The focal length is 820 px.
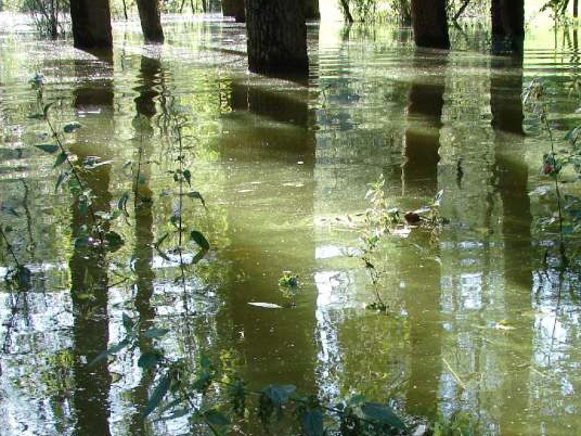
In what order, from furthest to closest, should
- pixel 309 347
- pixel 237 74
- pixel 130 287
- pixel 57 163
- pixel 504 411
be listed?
pixel 237 74 → pixel 57 163 → pixel 130 287 → pixel 309 347 → pixel 504 411

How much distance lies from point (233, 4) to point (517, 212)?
27383mm

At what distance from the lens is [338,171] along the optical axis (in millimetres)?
5295

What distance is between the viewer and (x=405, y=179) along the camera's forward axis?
505cm

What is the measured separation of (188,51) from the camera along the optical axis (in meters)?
15.0

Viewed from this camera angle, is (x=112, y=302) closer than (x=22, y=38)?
Yes

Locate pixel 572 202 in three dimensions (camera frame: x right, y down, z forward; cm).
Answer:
(137, -8, 397)

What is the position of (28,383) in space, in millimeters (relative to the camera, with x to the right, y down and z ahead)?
(-799, 505, 2563)

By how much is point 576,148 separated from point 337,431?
2.14 metres

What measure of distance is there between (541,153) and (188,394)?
4.04 metres

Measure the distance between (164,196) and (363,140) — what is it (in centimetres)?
205

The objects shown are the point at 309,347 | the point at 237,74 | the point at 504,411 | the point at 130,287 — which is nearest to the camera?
the point at 504,411

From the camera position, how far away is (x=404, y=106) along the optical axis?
310 inches

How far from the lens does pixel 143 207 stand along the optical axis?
450 cm

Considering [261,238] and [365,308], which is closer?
[365,308]

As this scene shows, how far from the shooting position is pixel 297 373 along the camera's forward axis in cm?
262

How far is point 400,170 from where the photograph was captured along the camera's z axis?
5.27 meters

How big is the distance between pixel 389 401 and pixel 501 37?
53.3 ft

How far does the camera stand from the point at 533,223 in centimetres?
403

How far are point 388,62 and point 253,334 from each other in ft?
32.6

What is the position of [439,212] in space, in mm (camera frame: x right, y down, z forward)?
(775, -31, 4264)

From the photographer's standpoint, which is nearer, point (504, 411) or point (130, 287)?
point (504, 411)

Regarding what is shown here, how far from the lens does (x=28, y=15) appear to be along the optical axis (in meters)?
39.0
